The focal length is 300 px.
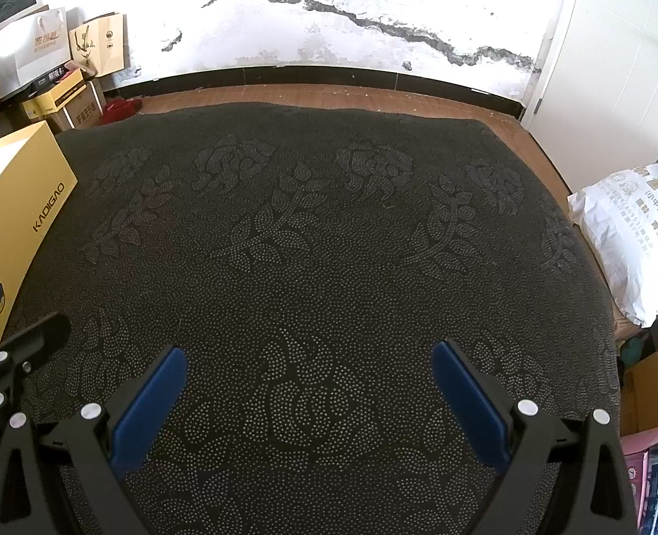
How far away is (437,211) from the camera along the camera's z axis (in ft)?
0.96

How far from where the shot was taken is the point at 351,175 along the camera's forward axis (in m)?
0.31

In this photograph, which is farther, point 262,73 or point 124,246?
point 262,73

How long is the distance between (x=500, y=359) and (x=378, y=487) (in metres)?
0.14

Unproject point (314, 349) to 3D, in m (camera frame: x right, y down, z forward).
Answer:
(-0.010, 0.059, 0.211)

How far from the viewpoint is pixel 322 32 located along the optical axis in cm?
112.2

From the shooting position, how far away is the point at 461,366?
0.09 m

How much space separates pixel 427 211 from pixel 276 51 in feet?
4.58

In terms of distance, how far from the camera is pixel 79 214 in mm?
264

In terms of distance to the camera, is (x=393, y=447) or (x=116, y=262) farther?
(x=116, y=262)

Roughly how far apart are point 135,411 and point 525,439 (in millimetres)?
102

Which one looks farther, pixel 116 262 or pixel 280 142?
pixel 280 142

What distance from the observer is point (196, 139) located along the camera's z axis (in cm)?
34.0

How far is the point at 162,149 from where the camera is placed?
327 mm

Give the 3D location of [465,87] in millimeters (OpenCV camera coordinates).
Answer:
(765, -971, 1320)

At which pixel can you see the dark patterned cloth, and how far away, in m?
[310,244], 0.260 m

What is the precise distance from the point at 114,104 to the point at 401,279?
65.17 inches

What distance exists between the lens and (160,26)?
97.1 centimetres
